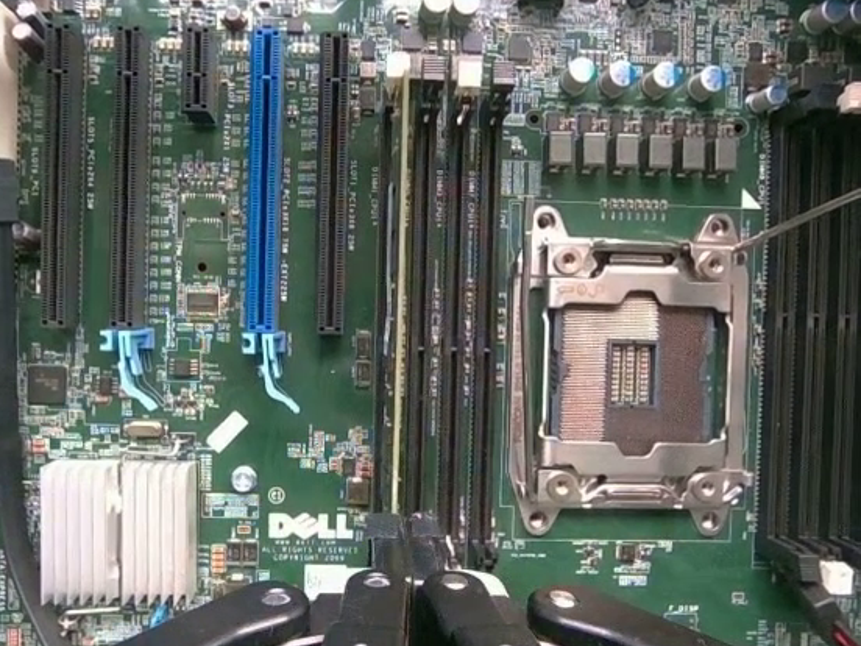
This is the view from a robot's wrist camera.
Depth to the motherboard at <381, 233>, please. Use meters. About 0.189 m.
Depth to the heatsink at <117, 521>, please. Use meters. About 0.183 m.
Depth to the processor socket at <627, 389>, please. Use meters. About 0.193 m.
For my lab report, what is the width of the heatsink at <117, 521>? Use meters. About 0.045 m.
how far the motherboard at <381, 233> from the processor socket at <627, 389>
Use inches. About 3.6 in.
